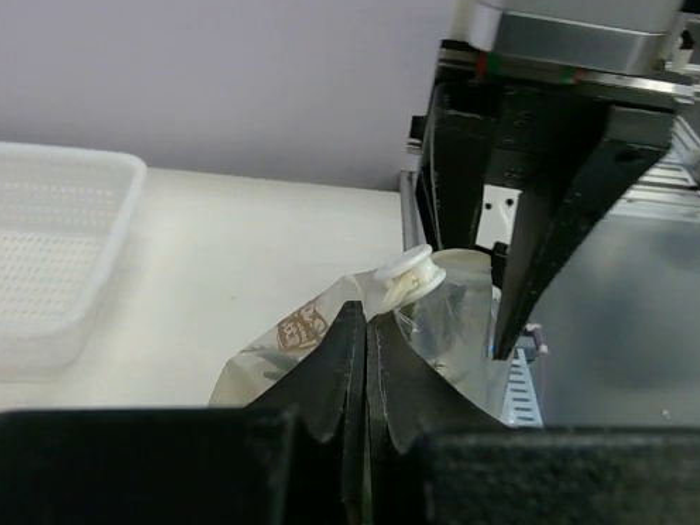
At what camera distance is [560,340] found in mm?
643

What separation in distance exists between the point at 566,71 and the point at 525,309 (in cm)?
9.7

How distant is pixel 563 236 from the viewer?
20.3 cm

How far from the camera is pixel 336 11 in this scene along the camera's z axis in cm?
68.6

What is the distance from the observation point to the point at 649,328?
2.200ft

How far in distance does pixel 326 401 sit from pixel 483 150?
131mm

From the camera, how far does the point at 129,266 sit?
0.66m

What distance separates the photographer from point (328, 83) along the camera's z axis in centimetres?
75.4

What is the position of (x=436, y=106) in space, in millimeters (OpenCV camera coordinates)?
(29, -52, 181)

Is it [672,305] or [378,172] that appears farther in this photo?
[378,172]

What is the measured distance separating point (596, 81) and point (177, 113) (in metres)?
0.71

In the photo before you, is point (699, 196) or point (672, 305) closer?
point (672, 305)

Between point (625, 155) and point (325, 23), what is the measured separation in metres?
0.60

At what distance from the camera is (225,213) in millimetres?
743

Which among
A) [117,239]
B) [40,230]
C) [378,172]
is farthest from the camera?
[378,172]

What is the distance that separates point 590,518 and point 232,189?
2.572 ft

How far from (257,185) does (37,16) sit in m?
0.35

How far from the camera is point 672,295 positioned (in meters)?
0.72

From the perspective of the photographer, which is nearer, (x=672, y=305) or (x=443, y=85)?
(x=443, y=85)

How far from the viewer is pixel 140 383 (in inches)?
21.54

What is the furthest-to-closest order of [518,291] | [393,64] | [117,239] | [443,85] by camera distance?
[393,64]
[117,239]
[518,291]
[443,85]

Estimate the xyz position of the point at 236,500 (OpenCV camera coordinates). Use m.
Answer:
(-0.006, 0.013, 0.032)

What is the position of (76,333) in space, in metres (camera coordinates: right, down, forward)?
(-0.248, 0.064, 0.505)
